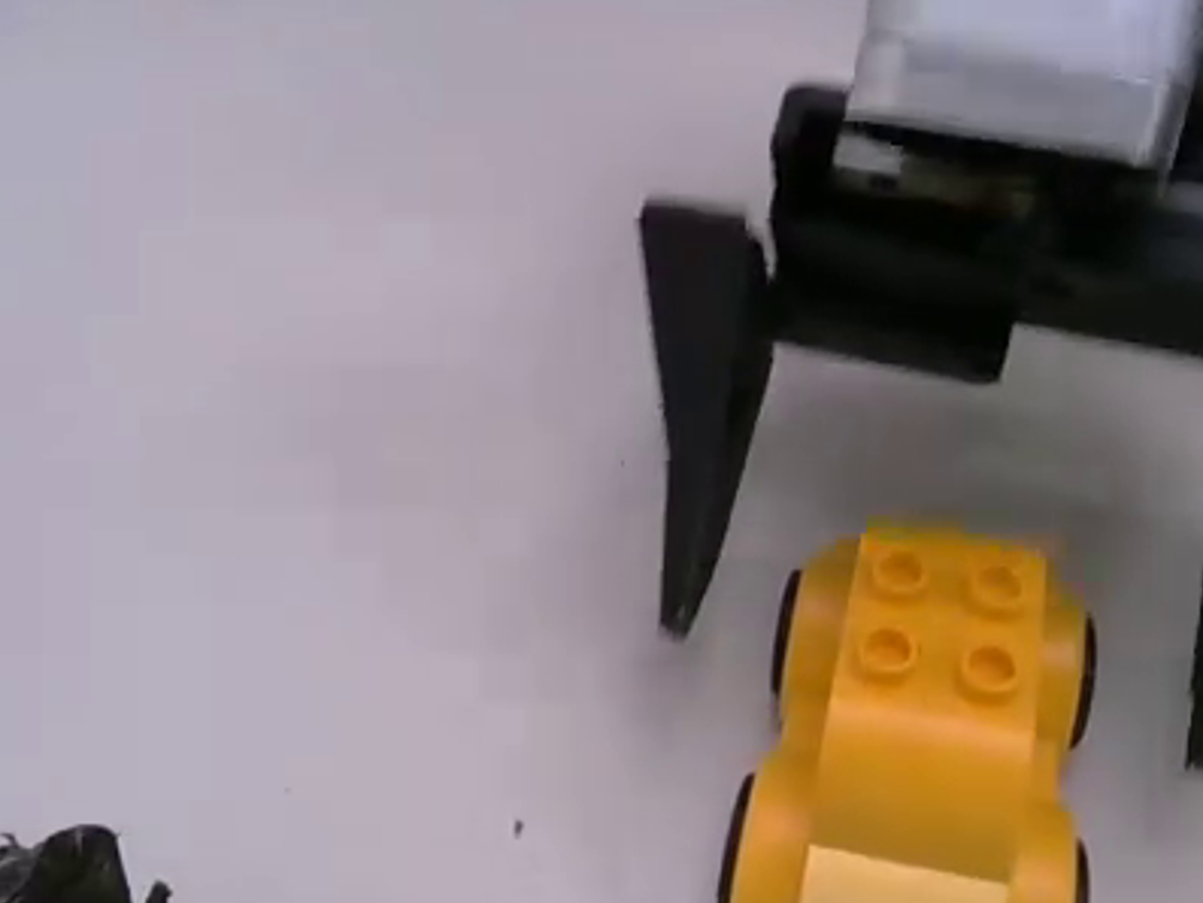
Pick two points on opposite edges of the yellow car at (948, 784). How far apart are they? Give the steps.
Physical size ~ 5.0 cm
Edge pixels: (774, 746), (1066, 811)
Size in the image = sqrt((1066 - 774)**2 + (811 - 746)**2) = 299 px
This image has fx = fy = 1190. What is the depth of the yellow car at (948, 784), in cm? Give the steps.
Distance = focal length * physical size / size in the image = 1190 * 5.0 / 299 = 19.9 cm
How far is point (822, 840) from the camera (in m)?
0.192
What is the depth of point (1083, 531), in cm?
27.7
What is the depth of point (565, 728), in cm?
24.8
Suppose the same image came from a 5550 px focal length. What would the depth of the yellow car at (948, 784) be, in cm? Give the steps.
Distance = focal length * physical size / size in the image = 5550 * 5.0 / 299 = 92.8 cm
